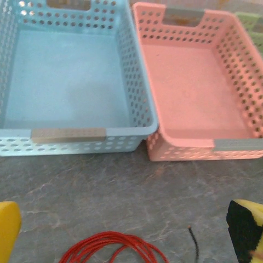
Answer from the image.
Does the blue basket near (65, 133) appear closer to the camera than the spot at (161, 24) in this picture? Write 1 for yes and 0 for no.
1

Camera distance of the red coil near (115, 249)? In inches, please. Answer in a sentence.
The scene depth at the red coil near (115, 249) is 10.1 inches.

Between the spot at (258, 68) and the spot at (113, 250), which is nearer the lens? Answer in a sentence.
Weighing the spot at (113, 250) against the spot at (258, 68) for camera distance, the nearer is the spot at (113, 250).

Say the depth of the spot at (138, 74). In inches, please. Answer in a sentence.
From the viewpoint of this photo, the spot at (138, 74) is 12.5 inches away.

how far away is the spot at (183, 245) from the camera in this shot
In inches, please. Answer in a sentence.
In camera coordinates, the spot at (183, 245) has a depth of 10.9 inches.

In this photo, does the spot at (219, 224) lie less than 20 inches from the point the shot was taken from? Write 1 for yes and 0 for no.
1

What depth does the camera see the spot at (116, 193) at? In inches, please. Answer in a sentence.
In this image, the depth of the spot at (116, 193) is roughly 11.5 inches.

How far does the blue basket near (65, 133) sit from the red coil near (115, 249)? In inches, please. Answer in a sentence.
Going straight from the red coil near (115, 249) to the blue basket near (65, 133) covers 6.0 inches.

